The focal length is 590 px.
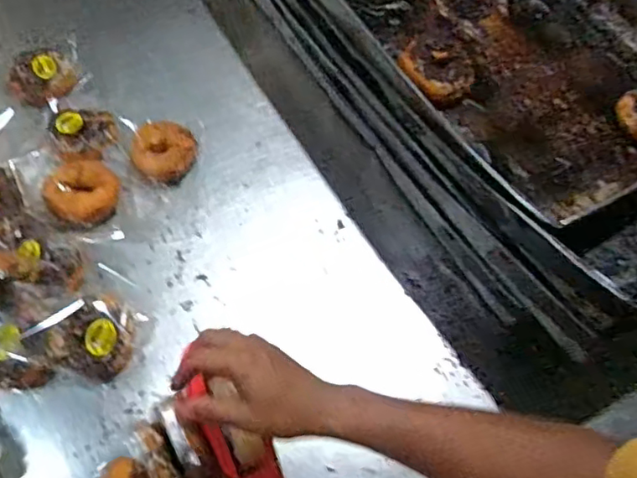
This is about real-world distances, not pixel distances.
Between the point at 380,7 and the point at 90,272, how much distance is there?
0.513 meters

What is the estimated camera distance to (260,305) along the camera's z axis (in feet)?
2.503

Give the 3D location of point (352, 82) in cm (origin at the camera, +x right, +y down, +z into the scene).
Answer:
(4.5, -21.1, 80.1)

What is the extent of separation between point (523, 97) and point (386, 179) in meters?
0.208

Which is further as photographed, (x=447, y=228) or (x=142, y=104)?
(x=142, y=104)

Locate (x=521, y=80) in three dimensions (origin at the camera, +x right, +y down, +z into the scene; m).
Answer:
(0.260, -0.203, 0.777)

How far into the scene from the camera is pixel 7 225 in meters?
0.692

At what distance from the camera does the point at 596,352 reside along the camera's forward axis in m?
0.642

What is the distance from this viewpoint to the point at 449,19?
803 mm

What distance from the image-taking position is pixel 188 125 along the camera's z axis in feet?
2.810

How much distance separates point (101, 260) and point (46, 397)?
17.6 cm

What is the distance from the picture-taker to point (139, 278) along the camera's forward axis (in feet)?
2.433

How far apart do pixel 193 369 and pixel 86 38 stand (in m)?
0.675

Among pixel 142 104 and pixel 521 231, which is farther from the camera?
pixel 142 104

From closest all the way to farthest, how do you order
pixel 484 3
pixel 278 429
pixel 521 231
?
1. pixel 278 429
2. pixel 521 231
3. pixel 484 3

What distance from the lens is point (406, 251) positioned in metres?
0.872

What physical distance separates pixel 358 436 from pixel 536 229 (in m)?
0.283

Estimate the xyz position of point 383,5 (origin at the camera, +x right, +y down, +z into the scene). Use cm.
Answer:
(8.6, -31.3, 79.8)

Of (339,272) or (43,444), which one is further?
(339,272)

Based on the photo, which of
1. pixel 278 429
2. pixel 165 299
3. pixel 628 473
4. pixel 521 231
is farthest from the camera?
pixel 165 299

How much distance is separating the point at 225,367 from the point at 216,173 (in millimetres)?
411

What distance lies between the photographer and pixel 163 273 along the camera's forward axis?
2.468 ft

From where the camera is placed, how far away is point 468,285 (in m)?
0.791
